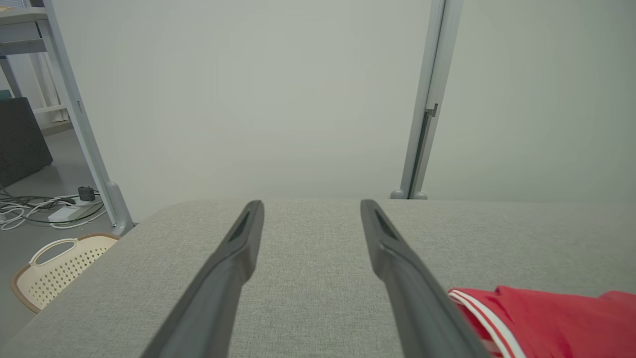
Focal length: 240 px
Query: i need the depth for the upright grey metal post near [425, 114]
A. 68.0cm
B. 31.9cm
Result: A
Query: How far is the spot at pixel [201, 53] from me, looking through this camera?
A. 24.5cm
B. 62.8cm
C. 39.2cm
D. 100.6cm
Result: B
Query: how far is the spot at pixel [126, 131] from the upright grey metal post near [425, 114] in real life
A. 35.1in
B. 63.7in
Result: A
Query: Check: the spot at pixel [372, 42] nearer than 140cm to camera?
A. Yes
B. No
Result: A
